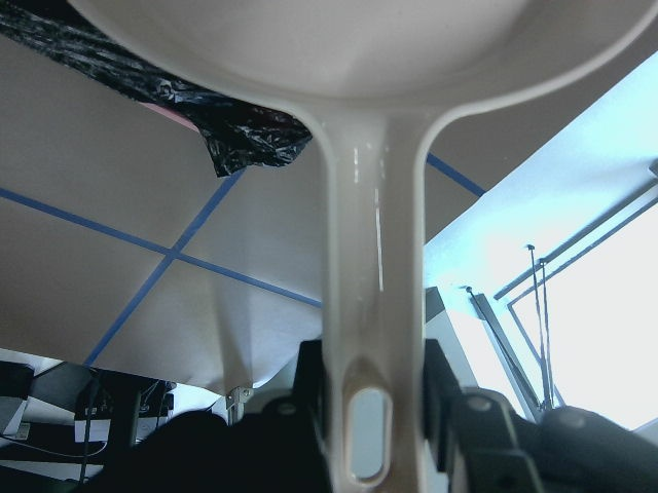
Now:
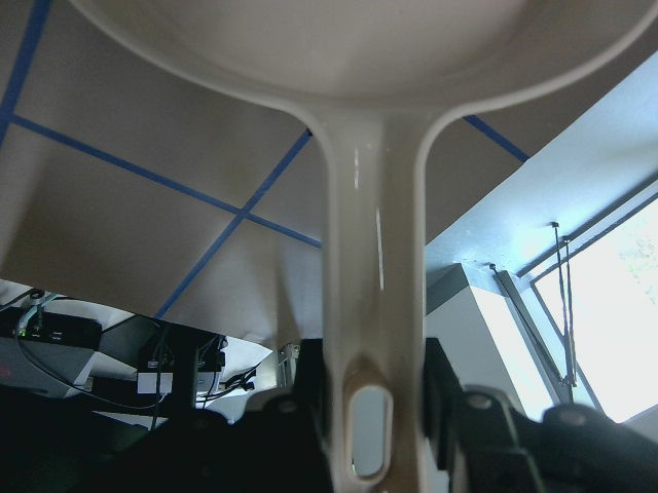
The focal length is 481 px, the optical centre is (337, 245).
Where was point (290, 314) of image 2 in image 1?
[237, 357]
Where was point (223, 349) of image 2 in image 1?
[171, 391]
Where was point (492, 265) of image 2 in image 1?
[469, 288]
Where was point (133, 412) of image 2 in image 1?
[71, 461]
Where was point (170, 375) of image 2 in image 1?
[108, 422]
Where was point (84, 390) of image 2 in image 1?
[16, 440]
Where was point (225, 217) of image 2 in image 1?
[153, 257]
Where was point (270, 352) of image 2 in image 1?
[219, 397]
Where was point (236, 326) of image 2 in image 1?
[177, 370]
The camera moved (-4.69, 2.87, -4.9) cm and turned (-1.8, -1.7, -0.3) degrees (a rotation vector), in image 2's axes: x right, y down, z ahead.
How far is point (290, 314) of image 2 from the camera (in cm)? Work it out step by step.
Match in image 1: (237, 357)
Lens distortion: small
With the camera's turn undone = (237, 357) rotated by (1.8, 1.7, 0.3) degrees = (252, 340)
Shift in x = 252 - 290 = -38 px
Pixels from centre = 252 - 337 = -85 px
Depth = (focal length * move right - pixels from centre * move ahead) / shift = (481 * (-4.69) - (-85) * (-4.9)) / (-38) = (-2255.89 - 416.5) / (-38) = -2672.39 / (-38) = 70.3 cm
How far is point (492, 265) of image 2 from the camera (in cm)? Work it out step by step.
Match in image 1: (469, 288)
Lens distortion: small
With the camera's turn undone = (469, 288) rotated by (1.8, 1.7, 0.3) degrees = (484, 274)
Shift in y = 274 - 265 = 9 px, too small to triangulate
Depth ~ 177.6 cm
